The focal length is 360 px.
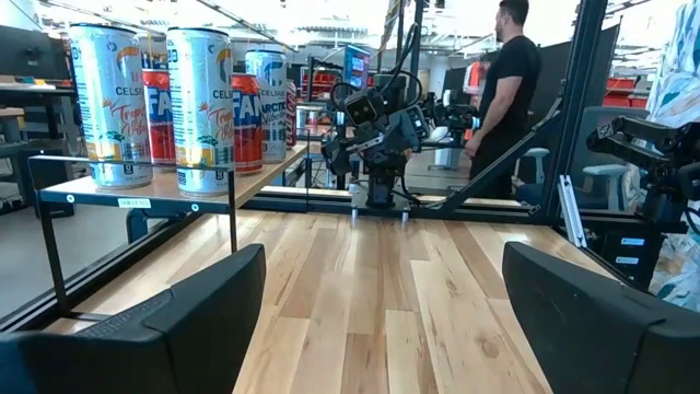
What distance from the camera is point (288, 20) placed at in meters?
3.807

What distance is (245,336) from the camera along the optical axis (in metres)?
0.091

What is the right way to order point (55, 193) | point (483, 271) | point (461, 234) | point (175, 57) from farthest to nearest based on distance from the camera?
1. point (461, 234)
2. point (483, 271)
3. point (55, 193)
4. point (175, 57)

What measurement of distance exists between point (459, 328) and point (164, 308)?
39.5 centimetres

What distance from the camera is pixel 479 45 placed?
3.455 meters

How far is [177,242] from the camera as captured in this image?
592mm

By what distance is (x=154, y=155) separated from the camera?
42.8 cm

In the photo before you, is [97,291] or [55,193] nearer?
[55,193]

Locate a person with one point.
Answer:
(509, 76)

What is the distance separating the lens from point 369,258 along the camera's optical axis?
57.0 cm

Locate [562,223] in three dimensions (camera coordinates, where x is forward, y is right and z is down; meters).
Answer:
(0.724, 0.433, 0.048)

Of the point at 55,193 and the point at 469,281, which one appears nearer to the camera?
the point at 55,193

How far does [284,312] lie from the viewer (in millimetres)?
422

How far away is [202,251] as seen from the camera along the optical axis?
22.39 inches

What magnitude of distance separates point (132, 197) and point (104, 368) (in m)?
0.348

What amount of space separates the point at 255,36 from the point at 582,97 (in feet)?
12.933

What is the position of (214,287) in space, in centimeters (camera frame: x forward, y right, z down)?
(7.7, -3.0, 1.9)

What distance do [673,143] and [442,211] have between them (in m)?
0.449
